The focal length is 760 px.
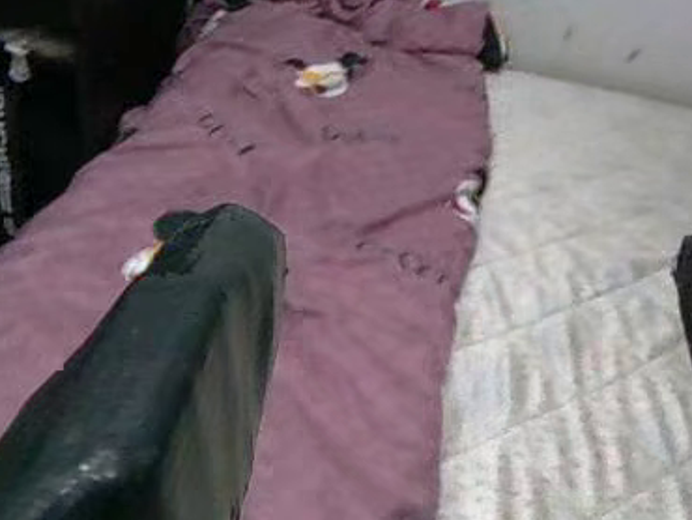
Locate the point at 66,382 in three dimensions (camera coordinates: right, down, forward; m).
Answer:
(-0.023, 0.010, 0.067)

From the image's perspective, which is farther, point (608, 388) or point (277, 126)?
point (277, 126)

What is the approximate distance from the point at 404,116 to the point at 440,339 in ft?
1.395

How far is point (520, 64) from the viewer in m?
1.345

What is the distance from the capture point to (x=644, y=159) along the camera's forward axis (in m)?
1.090

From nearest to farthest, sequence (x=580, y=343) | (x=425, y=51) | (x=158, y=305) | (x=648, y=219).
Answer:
(x=158, y=305) < (x=580, y=343) < (x=648, y=219) < (x=425, y=51)

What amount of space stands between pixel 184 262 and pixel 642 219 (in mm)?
950

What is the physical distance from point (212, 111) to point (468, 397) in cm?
50.9

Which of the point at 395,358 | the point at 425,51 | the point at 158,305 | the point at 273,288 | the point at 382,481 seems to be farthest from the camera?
the point at 425,51

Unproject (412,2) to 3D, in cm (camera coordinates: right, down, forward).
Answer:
(11.3, -43.8, 127.4)

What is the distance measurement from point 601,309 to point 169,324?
2.495 ft

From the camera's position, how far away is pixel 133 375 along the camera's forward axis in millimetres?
66

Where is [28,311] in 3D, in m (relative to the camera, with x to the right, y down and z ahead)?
(-0.259, 0.041, 0.664)

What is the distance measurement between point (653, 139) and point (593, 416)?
2.183 ft

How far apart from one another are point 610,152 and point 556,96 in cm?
19.8

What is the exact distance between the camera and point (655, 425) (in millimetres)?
648

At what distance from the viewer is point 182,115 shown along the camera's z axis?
95.4 centimetres

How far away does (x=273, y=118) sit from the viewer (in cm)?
96.5

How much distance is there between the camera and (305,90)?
1.035 metres

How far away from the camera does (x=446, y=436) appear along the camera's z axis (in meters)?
0.615

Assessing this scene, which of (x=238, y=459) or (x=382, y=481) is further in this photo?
(x=382, y=481)

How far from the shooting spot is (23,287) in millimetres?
689

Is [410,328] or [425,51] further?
[425,51]
